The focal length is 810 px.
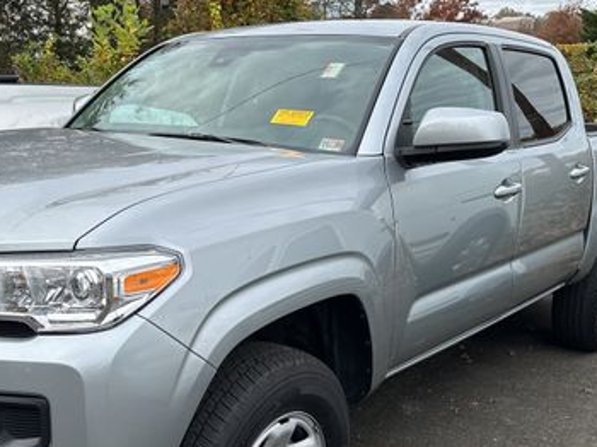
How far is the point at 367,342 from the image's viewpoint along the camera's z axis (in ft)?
9.09

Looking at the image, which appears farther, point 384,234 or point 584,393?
point 584,393

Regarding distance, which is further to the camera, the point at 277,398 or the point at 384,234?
the point at 384,234

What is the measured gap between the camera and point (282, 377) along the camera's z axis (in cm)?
228

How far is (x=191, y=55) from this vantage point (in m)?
3.71

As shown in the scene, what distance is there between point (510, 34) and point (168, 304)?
2.92m

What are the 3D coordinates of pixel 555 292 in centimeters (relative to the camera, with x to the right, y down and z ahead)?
(150, 41, 492)

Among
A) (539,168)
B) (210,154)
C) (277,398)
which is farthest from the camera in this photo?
(539,168)

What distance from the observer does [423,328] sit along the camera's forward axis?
3089mm

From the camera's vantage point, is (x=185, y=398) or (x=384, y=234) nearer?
(x=185, y=398)

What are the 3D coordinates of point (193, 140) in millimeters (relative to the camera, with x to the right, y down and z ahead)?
(-395, -310, 3029)

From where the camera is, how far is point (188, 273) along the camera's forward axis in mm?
2017

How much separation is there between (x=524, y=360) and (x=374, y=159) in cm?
260

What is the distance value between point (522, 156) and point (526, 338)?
6.44 ft

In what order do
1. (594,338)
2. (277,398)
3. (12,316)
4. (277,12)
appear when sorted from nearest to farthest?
(12,316)
(277,398)
(594,338)
(277,12)

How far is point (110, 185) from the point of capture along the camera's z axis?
2243 mm

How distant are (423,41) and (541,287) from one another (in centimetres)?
150

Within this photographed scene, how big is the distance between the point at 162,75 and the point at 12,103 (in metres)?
3.80

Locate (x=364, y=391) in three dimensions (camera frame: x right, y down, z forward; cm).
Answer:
(23, 60, 287)

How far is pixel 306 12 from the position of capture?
944 cm

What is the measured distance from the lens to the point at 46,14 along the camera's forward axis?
29.9m

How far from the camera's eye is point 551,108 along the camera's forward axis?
4.40 m

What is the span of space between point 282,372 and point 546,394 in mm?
2563
